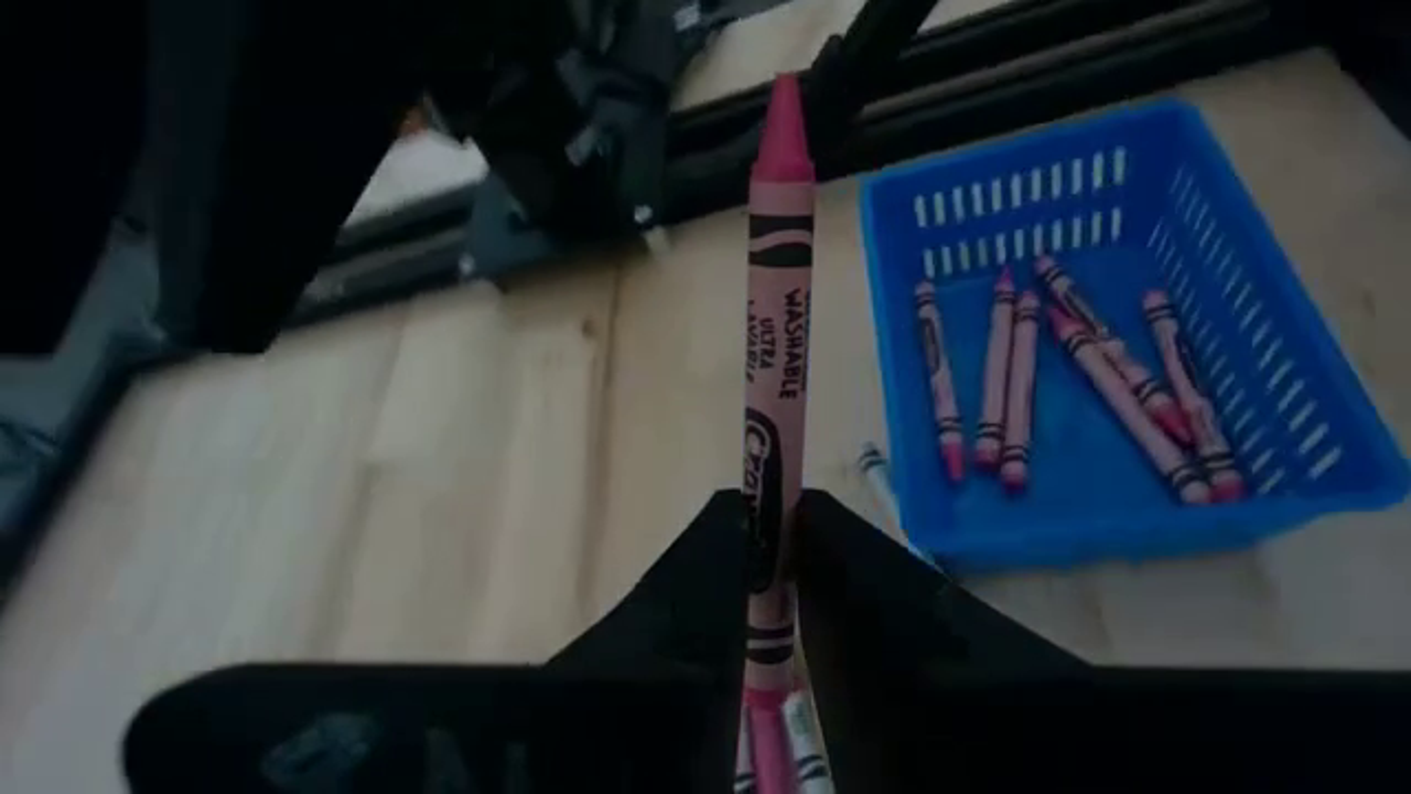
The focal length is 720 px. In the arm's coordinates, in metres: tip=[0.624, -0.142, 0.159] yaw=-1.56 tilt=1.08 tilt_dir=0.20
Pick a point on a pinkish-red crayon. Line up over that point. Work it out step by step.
Pinkish-red crayon: at (772, 290)
Where the gripper would land: (777, 528)
Gap right in the image ~ 0.009 m
Gap up in the image ~ 0.014 m
Image right, in the arm's axes = (cos(yaw), sin(yaw)) = (cos(-1.56), sin(-1.56)) = (0.011, -1.000)
Image up, in the arm's axes = (-sin(yaw), cos(yaw)) = (1.000, 0.011)
Move = gap right * image right + gap up * image up = 0.009 * (0.011, -1.000) + 0.014 * (1.000, 0.011) = (0.014, -0.009) m
New position = tip + move = (0.624, -0.142) + (0.014, -0.009) = (0.638, -0.151) m
Distance to move = sqrt(0.014**2 + (-0.009)**2) = 0.017 m
Lined up before the move (within 0.02 m)? 0.017 < 0.02, so yes
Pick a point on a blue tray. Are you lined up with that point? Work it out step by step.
Blue tray: at (1290, 312)
Where the gripper would land: (777, 528)
Gap right in the image ~ 0.127 m
Gap up in the image ~ 0.087 m
Image right, in the arm's axes = (cos(yaw), sin(yaw)) = (cos(-1.56), sin(-1.56)) = (0.011, -1.000)
Image up, in the arm's axes = (-sin(yaw), cos(yaw)) = (1.000, 0.011)
Move = gap right * image right + gap up * image up = 0.127 * (0.011, -1.000) + 0.087 * (1.000, 0.011) = (0.088, -0.126) m
New position = tip + move = (0.624, -0.142) + (0.088, -0.126) = (0.712, -0.268) m
Distance to move = sqrt(0.088**2 + (-0.126)**2) = 0.154 m
Lined up (within 0.02 m)? 0.154 >= 0.02, so no
